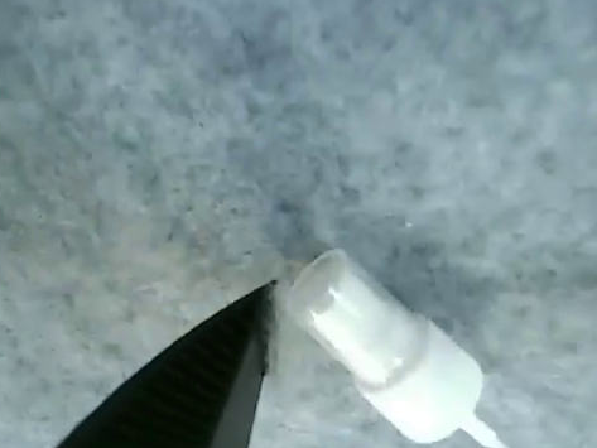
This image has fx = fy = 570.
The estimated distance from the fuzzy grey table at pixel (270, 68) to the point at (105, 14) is 3.1 cm.
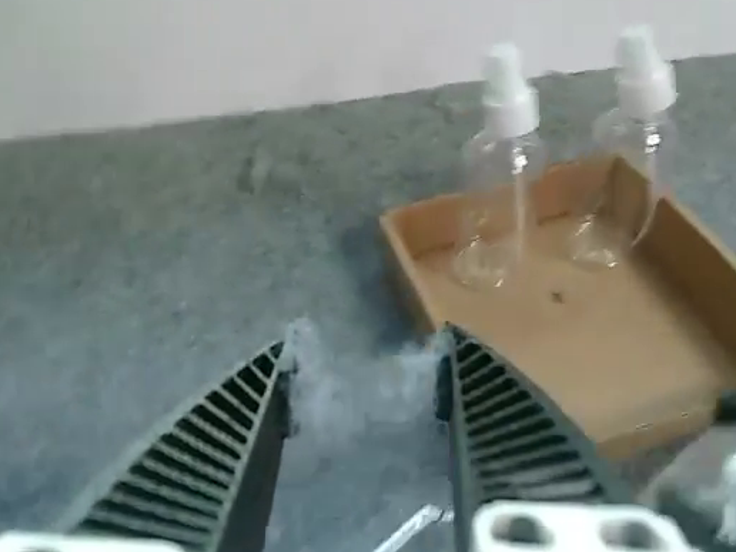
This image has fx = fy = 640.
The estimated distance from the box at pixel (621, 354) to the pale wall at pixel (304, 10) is 29.7 cm.
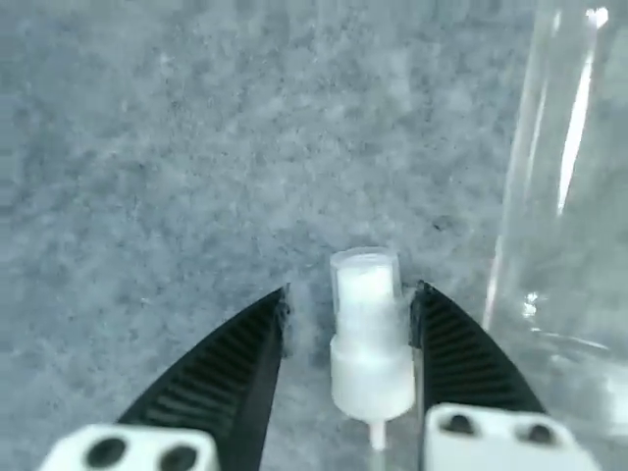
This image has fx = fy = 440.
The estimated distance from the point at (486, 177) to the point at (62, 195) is 12.3 cm.
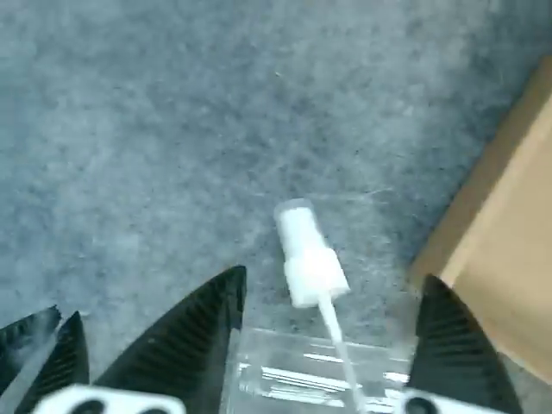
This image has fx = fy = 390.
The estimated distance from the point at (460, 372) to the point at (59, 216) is 19.1 cm.
